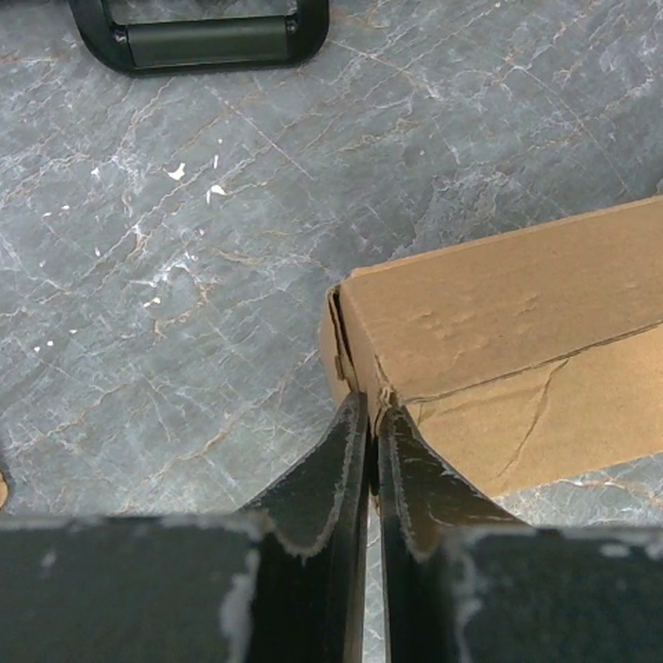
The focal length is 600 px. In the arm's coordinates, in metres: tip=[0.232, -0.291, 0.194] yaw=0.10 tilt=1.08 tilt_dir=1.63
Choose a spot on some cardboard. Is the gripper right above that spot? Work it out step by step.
Cardboard: at (593, 339)
Going straight down, the gripper lands at: (350, 431)
Error right in the image ≈ 0.055 m
Error up in the image ≈ 0.016 m
Image right, in the arm's axes = (cos(yaw), sin(yaw)) = (cos(0.10), sin(0.10)) = (0.995, 0.100)
Image up, in the arm's axes = (-sin(yaw), cos(yaw)) = (-0.100, 0.995)
Move = error right · image right + error up · image up = 0.055 · (0.995, 0.100) + 0.016 · (-0.100, 0.995) = (0.053, 0.021) m
New position = tip + move = (0.232, -0.291) + (0.053, 0.021) = (0.285, -0.270) m
Length of the move = √(0.053² + 0.021²) = 0.057 m
Lined up (within 0.02 m)? 0.057 ≥ 0.02, so no
